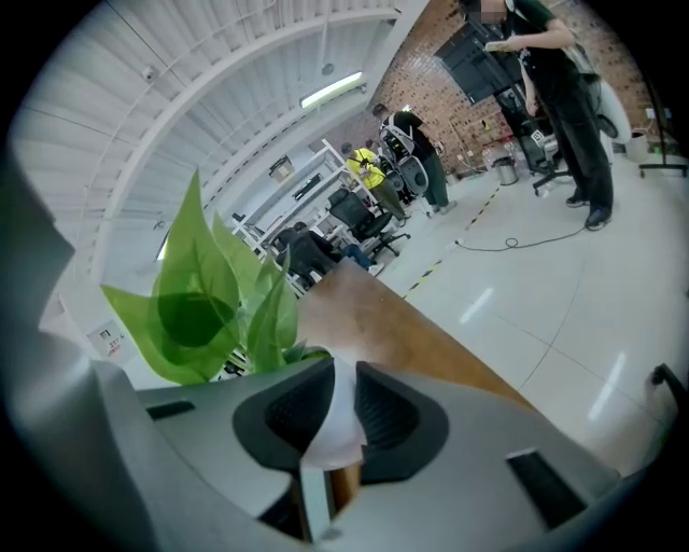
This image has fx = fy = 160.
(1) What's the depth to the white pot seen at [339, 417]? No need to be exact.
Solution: 17 centimeters
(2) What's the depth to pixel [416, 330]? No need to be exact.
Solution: 21 centimeters
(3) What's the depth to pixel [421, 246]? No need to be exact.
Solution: 188 centimeters
